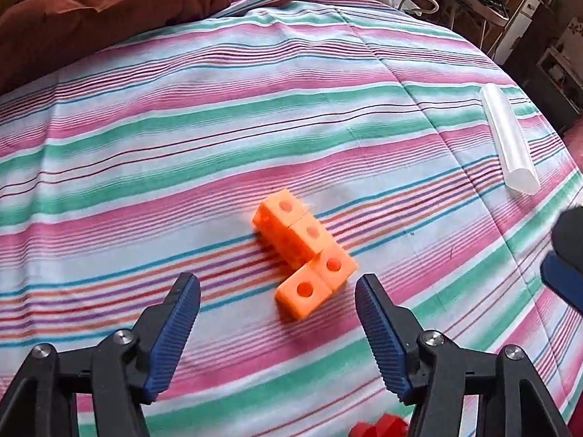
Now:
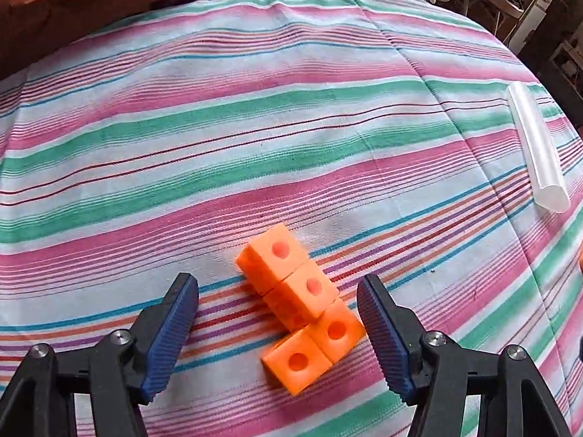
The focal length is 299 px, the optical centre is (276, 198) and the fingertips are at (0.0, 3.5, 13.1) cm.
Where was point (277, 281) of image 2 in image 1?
[284, 227]
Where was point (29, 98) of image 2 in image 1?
[64, 96]
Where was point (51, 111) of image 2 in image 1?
[88, 107]
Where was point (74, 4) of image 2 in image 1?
[101, 17]
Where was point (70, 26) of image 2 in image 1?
[95, 37]
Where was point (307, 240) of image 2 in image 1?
[308, 206]
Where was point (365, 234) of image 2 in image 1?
[354, 202]
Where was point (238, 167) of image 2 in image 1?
[252, 152]
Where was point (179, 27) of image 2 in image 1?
[194, 41]
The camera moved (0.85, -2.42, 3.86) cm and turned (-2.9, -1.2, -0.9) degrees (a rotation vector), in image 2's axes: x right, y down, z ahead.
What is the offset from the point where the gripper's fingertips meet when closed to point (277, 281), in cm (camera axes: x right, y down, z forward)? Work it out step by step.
Same point in image 1: (284, 227)
Lens distortion: small
Corrected for the turn = (284, 227) rotated by (2.9, 1.2, 0.9) degrees = (290, 212)
Shift in y = 212 - 281 = -69 px
Pixels from centre = 212 - 198 = 14 px
Depth = (focal length * move down - pixels from centre * move ahead) / shift = (299 * (-2.42) - 14 * 3.86) / (-69) = (-723.58 - 54.04) / (-69) = -777.62 / (-69) = 11.3 cm
Right of the camera = (x - centre x) * depth / focal length = (277 - 276) * 11.3 / 299 = 0.0 cm
Down from the camera = (y - centre y) * depth / focal length = (281 - 198) * 11.3 / 299 = 3.1 cm
From the fingertips = (right, down, depth) - fingertips = (0.0, 3.1, 11.3) - (0.0, 3.5, 13.1) = (0.0, -0.4, -1.8) cm
Between the fingers? yes
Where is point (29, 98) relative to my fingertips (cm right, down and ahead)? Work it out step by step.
Same point in image 1: (64, 96)
Lens distortion: too large to triangulate
Estimated depth: about 15.3 cm
Right of the camera: about -18.1 cm
Down from the camera: about -7.4 cm
From the fingertips = (right, down, depth) - fingertips = (-18.1, -7.4, 15.3) - (0.0, 3.5, 13.1) = (-18.1, -10.9, 2.2) cm
Between the fingers? no
